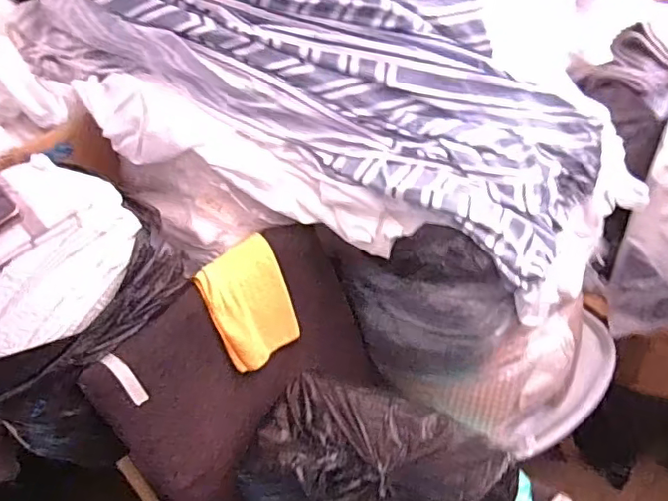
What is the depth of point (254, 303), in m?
0.836
